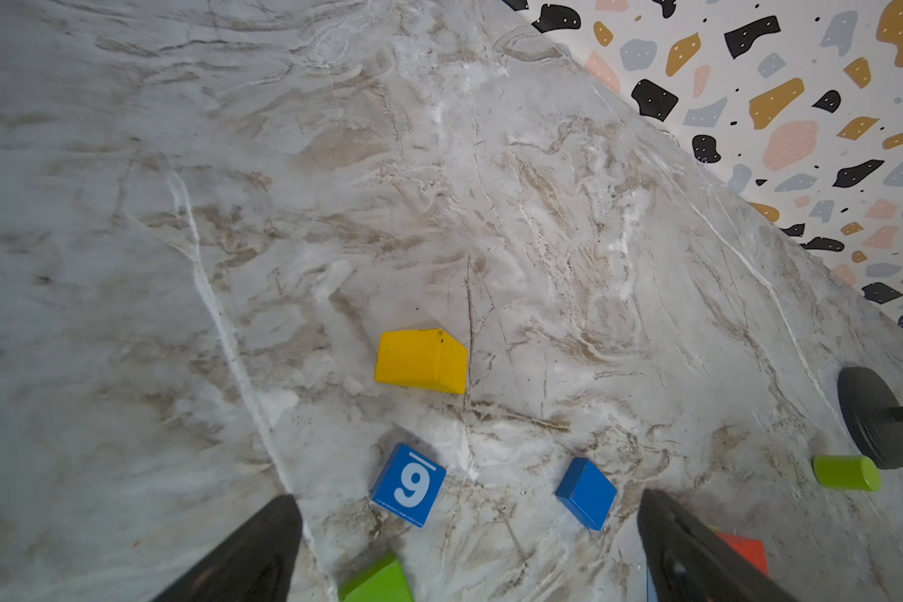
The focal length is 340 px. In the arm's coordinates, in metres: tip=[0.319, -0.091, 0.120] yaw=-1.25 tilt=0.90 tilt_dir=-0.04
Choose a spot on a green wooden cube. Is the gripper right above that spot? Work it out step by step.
Green wooden cube: pixel (378, 590)
Spot straight below the gripper: (392, 491)
Offset right in the picture ≈ -0.003 m
Offset up in the picture ≈ -0.040 m
Picture right, in the arm's axes = (cos(yaw), sin(yaw)) = (cos(-1.25), sin(-1.25)) = (0.315, -0.949)
Picture up, in the arm's axes = (-sin(yaw), cos(yaw)) = (0.949, 0.315)
Move = offset right * picture right + offset up * picture up = -0.003 * (0.315, -0.949) + (-0.040) * (0.949, 0.315) = (-0.039, -0.010) m
Target = tip + move = (0.319, -0.091) + (-0.039, -0.010) = (0.280, -0.101) m
Length of the move = sqrt((-0.039)^2 + (-0.010)^2) = 0.040 m
Lined up (within 0.02 m)? 0.040 >= 0.02, so no
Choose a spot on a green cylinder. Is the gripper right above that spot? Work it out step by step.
Green cylinder: pixel (839, 471)
Spot straight below the gripper: (392, 491)
Offset right in the picture ≈ 0.436 m
Offset up in the picture ≈ -0.001 m
Picture right, in the arm's axes = (cos(yaw), sin(yaw)) = (cos(-1.25), sin(-1.25)) = (0.315, -0.949)
Picture up, in the arm's axes = (-sin(yaw), cos(yaw)) = (0.949, 0.315)
Move = offset right * picture right + offset up * picture up = 0.436 * (0.315, -0.949) + (-0.001) * (0.949, 0.315) = (0.136, -0.414) m
Target = tip + move = (0.319, -0.091) + (0.136, -0.414) = (0.455, -0.505) m
Length of the move = sqrt(0.136^2 + (-0.414)^2) = 0.436 m
Lined up (within 0.02 m)? 0.436 >= 0.02, so no
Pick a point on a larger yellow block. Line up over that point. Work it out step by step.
Larger yellow block: pixel (422, 359)
Spot straight below the gripper: (392, 491)
Offset right in the picture ≈ 0.011 m
Offset up in the picture ≈ 0.064 m
Picture right, in the arm's axes = (cos(yaw), sin(yaw)) = (cos(-1.25), sin(-1.25)) = (0.315, -0.949)
Picture up, in the arm's axes = (-sin(yaw), cos(yaw)) = (0.949, 0.315)
Move = offset right * picture right + offset up * picture up = 0.011 * (0.315, -0.949) + 0.064 * (0.949, 0.315) = (0.064, 0.010) m
Target = tip + move = (0.319, -0.091) + (0.064, 0.010) = (0.383, -0.081) m
Length of the move = sqrt(0.064^2 + 0.010^2) = 0.065 m
Already lined up (within 0.02 m)? 0.065 >= 0.02, so no
